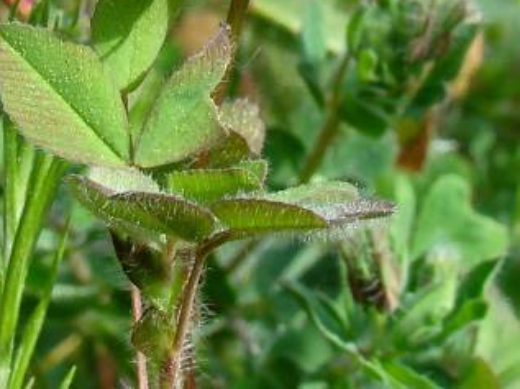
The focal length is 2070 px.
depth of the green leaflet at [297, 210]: 13 cm.
